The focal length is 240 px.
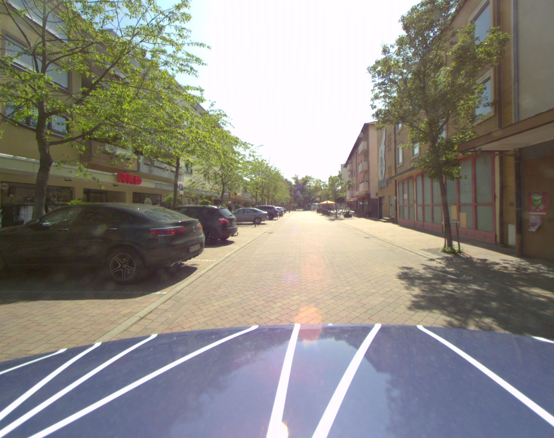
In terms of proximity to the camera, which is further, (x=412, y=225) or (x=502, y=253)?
(x=412, y=225)

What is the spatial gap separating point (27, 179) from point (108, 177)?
3.17 metres

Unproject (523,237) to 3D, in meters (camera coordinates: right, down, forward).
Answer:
(6.76, 0.50, 5.94)

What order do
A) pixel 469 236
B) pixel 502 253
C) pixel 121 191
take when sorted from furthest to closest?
pixel 121 191, pixel 469 236, pixel 502 253

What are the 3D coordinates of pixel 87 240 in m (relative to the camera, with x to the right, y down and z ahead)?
(-3.63, 0.40, 5.05)

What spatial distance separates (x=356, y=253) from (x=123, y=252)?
22.1 feet

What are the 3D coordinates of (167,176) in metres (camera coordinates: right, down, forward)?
(-9.88, -3.97, 22.79)

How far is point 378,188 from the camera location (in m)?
25.6

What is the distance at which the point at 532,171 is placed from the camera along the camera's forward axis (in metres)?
5.57

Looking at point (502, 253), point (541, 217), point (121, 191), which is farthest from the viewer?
point (121, 191)

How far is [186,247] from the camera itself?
5.45 m

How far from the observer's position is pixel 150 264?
489 cm

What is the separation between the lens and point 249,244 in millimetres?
10999

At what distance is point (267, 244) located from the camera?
1106 cm

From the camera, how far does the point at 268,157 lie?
45.4 m

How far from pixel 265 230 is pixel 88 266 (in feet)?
42.1

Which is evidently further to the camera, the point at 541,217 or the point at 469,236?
the point at 469,236

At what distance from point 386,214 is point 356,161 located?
24.5 meters

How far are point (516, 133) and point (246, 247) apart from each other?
895cm

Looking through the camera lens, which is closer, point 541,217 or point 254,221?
point 541,217

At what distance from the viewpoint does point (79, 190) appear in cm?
1524

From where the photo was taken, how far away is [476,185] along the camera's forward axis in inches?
340

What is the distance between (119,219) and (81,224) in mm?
799
